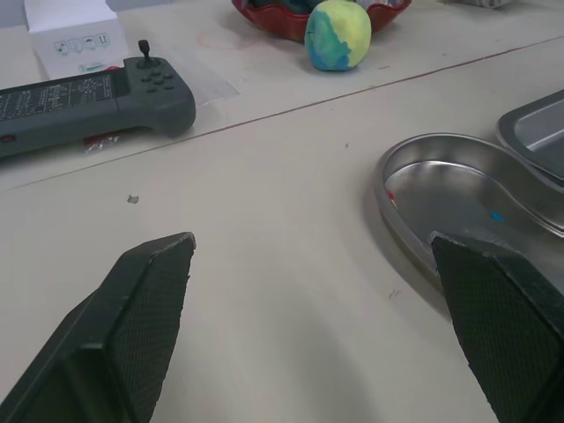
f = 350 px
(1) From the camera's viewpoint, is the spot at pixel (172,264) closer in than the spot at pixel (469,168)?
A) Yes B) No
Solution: A)
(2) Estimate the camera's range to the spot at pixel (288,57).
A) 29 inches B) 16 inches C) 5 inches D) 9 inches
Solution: B)
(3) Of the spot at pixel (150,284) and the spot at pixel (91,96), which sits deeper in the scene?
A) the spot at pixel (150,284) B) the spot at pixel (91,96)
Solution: B)
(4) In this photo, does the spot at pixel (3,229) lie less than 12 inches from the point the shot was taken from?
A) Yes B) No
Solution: A)
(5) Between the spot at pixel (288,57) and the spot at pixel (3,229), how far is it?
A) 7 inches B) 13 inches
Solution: B)
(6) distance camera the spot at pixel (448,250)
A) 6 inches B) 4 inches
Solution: B)
